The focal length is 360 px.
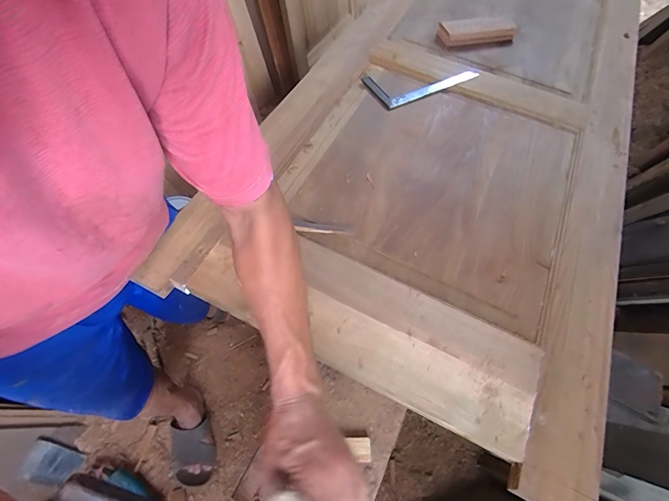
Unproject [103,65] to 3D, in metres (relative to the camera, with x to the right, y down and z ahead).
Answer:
(-0.136, -0.109, 0.211)

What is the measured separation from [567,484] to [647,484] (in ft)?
0.839

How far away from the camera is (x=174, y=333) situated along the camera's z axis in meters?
1.219

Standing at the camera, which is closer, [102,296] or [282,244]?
[282,244]

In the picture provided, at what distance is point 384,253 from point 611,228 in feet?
1.568

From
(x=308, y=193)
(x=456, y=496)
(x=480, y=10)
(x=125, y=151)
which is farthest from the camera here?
(x=480, y=10)

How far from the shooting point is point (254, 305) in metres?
0.396

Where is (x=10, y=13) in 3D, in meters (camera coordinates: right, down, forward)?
(-0.154, -0.113, 0.171)

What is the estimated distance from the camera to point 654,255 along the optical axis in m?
0.895

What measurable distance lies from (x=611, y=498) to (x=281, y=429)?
632 millimetres

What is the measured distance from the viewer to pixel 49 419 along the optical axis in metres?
1.008

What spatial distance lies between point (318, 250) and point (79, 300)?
372mm

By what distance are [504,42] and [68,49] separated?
1181mm

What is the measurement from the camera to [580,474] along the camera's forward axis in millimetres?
504

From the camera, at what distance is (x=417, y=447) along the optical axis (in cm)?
99.6

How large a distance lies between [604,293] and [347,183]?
1.720 ft

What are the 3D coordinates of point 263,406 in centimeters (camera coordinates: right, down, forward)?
(-22.3, 49.0, 112.3)

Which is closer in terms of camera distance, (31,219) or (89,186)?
(31,219)

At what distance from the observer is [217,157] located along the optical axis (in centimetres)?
31.6

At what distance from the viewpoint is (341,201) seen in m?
0.732

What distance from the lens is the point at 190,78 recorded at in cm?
25.8

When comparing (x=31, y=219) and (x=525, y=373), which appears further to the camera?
(x=525, y=373)

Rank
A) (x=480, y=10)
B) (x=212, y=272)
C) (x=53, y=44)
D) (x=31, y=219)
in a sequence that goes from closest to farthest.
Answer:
(x=53, y=44), (x=31, y=219), (x=212, y=272), (x=480, y=10)
